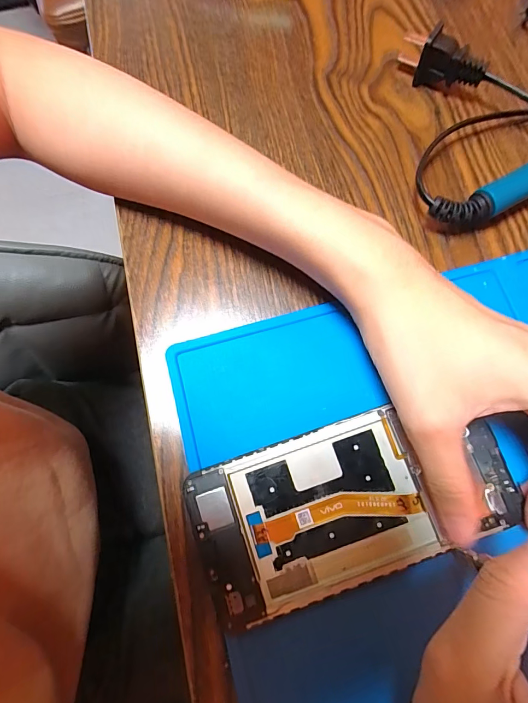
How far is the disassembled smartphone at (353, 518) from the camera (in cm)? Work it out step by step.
Edge pixels: (202, 562), (521, 445)
Real span across the view ≈ 16.2 cm
Span in pixels = √((521 − 202)² + (562 − 445)²) = 340 px
Focal length ≈ 380 px
Depth = focal length × real span ÷ span in pixels = 380 × 16.2 ÷ 340 = 18.1 cm
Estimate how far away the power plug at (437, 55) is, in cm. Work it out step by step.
Edge pixels: (399, 62), (481, 62)
Real span across the view ≈ 5.0 cm
Span in pixels = 481 − 399 = 82 px
Depth = focal length × real span ÷ span in pixels = 380 × 5.0 ÷ 82 = 23.2 cm
